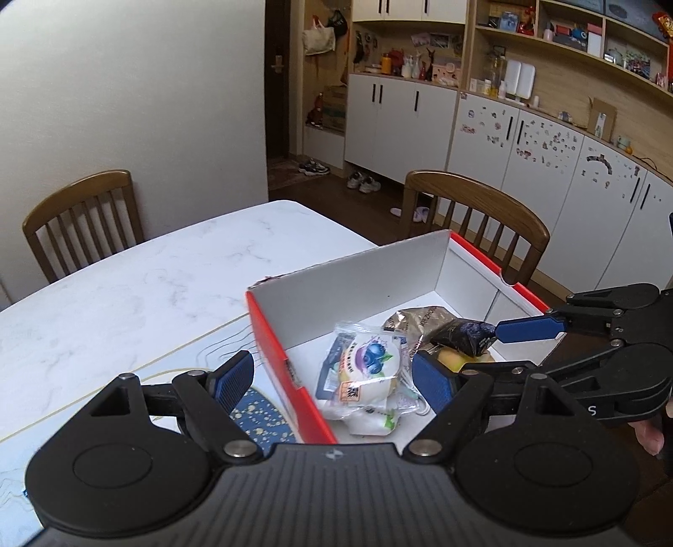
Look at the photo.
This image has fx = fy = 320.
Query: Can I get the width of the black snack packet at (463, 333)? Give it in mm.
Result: ~35 mm
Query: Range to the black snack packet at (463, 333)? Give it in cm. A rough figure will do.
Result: ~30 cm
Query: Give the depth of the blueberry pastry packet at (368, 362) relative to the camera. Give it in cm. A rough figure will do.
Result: ~27 cm
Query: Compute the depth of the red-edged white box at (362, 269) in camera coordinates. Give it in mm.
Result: ~363 mm
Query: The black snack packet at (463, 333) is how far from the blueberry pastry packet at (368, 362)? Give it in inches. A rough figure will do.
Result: ~4 in
